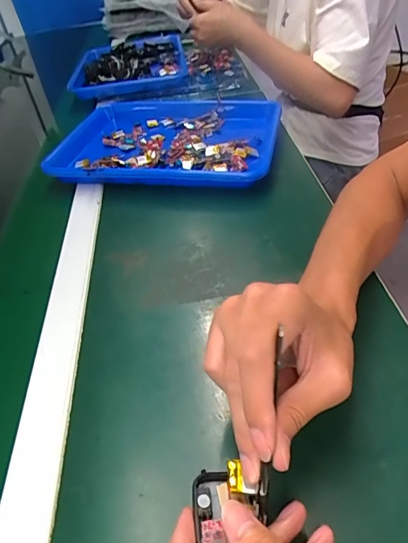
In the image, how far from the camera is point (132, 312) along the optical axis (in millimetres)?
402

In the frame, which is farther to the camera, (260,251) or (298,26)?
(298,26)

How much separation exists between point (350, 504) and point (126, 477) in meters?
0.151

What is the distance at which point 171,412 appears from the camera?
1.063 ft

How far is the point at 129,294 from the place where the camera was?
42.4 centimetres

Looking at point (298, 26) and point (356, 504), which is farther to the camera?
point (298, 26)

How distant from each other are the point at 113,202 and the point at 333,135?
57.3 centimetres

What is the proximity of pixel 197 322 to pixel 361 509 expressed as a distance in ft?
0.653

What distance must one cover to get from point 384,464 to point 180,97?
737mm

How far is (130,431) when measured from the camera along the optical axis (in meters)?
0.313

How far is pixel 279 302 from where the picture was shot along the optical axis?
0.234 m

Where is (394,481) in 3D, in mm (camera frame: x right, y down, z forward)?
(127, 140, 270)

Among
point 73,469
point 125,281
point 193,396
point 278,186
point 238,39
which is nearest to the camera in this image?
point 73,469

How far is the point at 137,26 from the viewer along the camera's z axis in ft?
4.026

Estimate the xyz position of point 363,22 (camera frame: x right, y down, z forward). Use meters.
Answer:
(0.266, -0.415, 0.676)

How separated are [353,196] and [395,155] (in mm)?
66

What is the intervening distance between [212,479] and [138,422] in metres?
0.091

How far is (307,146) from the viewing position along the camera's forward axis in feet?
2.965

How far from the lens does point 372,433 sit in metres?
0.294

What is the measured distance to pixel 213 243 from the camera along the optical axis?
1.558 feet

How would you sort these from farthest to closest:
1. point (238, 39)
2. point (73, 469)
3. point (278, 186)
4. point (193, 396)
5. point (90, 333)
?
1. point (238, 39)
2. point (278, 186)
3. point (90, 333)
4. point (193, 396)
5. point (73, 469)

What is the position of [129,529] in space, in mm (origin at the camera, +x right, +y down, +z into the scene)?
(-49, 169, 266)

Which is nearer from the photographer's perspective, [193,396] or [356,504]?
[356,504]
